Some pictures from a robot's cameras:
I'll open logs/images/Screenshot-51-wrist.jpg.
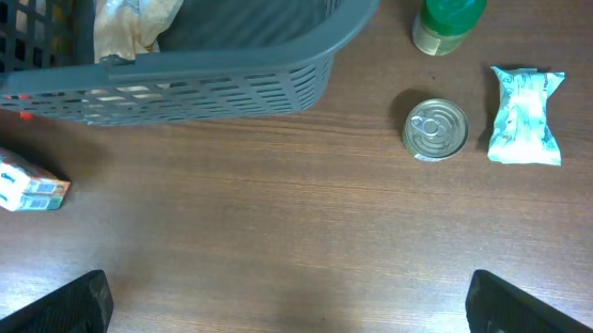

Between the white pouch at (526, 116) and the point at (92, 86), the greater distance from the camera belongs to the white pouch at (526, 116).
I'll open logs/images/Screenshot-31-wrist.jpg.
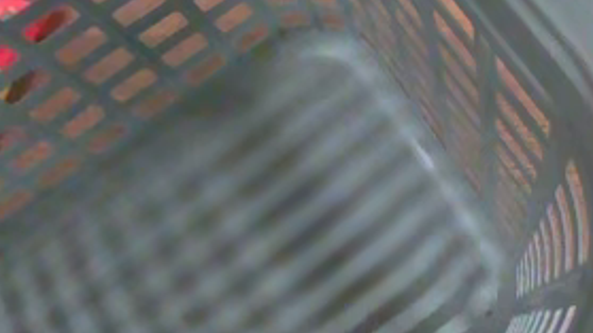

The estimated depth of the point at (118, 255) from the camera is 45 centimeters.
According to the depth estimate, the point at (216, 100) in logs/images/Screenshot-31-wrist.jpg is 45 centimeters from the camera.
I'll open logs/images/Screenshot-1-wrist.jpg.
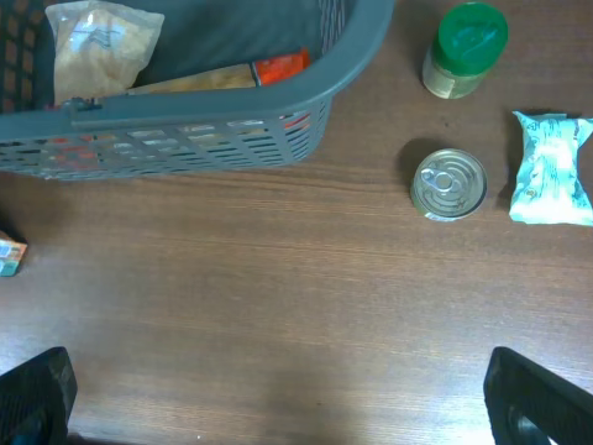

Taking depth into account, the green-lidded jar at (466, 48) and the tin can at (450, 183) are 13 centimeters apart.
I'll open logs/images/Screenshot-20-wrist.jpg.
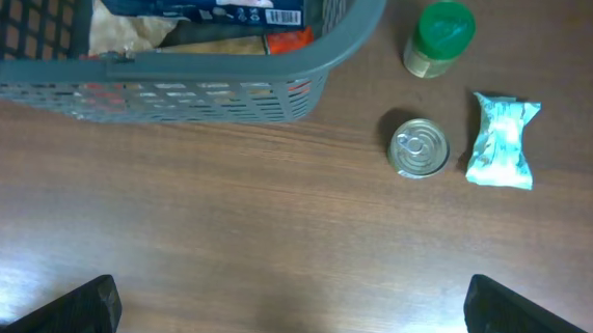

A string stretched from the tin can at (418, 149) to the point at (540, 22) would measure 27 centimeters.
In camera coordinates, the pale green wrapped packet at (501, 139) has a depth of 43 centimeters.
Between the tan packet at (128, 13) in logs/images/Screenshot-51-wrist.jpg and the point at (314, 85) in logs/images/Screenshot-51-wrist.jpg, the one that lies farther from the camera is the tan packet at (128, 13) in logs/images/Screenshot-51-wrist.jpg.
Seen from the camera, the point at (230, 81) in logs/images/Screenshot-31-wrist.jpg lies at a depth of 45 centimeters.
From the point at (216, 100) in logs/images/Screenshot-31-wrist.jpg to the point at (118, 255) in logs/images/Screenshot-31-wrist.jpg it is 11 centimeters.
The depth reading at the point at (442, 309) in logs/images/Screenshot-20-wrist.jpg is 44 centimeters.
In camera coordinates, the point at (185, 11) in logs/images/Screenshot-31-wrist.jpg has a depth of 41 centimeters.
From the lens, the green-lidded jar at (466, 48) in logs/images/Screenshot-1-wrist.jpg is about 40 centimeters away.
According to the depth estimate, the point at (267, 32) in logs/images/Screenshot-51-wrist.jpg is 48 centimeters from the camera.
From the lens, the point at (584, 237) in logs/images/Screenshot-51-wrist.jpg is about 43 centimeters away.
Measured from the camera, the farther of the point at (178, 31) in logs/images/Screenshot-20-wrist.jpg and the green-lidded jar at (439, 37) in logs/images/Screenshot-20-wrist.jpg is the point at (178, 31) in logs/images/Screenshot-20-wrist.jpg.
